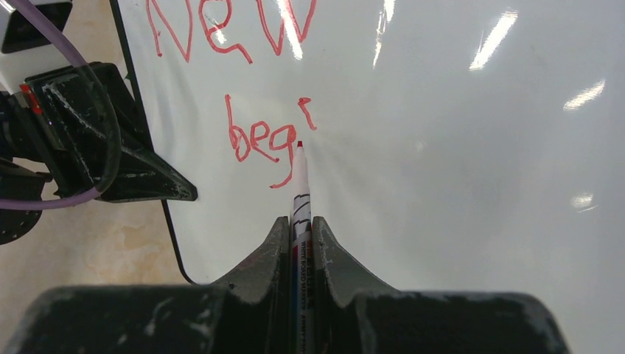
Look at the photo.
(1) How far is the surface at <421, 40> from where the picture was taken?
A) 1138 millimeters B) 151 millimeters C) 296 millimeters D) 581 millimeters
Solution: B
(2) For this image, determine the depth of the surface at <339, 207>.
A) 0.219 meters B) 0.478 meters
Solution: A
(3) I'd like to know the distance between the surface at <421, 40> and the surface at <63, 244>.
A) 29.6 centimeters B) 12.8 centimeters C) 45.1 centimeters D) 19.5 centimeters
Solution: C
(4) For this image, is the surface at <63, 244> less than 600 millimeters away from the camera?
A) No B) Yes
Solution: B
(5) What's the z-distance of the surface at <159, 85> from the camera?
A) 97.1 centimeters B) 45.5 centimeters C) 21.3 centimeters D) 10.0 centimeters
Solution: C
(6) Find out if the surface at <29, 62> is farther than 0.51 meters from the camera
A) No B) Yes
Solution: A
